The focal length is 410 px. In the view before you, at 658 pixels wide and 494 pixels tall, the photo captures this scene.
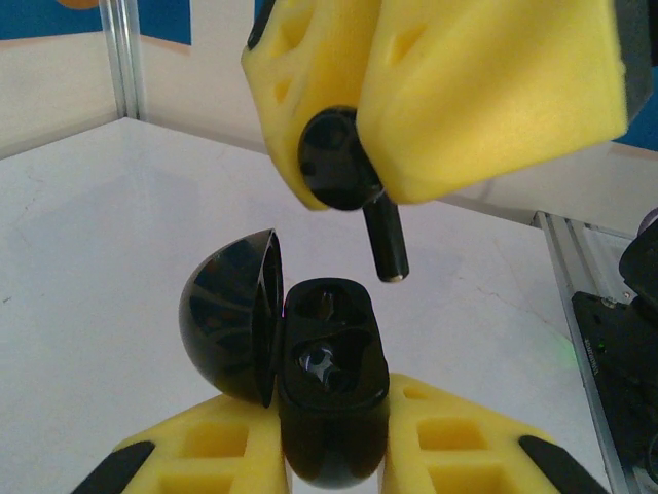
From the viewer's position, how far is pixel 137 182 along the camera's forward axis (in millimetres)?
522

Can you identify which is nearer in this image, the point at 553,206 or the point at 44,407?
the point at 44,407

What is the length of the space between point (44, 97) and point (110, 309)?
435 millimetres

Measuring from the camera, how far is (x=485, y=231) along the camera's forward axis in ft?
1.796

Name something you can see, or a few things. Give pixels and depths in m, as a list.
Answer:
- black charging case (331, 360): 0.078 m
- black earbud (337, 160): 0.059 m

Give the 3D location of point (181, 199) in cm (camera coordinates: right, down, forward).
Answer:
(-18.6, -5.7, 50.4)

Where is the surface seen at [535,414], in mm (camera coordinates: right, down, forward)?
(161, 133, 314)

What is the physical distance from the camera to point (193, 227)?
1.500 feet

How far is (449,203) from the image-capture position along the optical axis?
2.166 ft

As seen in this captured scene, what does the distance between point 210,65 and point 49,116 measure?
10.07 inches

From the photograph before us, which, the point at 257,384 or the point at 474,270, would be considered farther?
the point at 474,270

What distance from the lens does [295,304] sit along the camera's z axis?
9.1cm

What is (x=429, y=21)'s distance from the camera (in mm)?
51

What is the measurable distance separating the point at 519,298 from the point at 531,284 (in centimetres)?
3.7

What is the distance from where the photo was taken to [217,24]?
0.635 m

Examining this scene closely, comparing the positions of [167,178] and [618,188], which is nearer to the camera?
[167,178]

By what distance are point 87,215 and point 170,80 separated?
36.4 cm

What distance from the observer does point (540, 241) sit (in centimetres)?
54.5
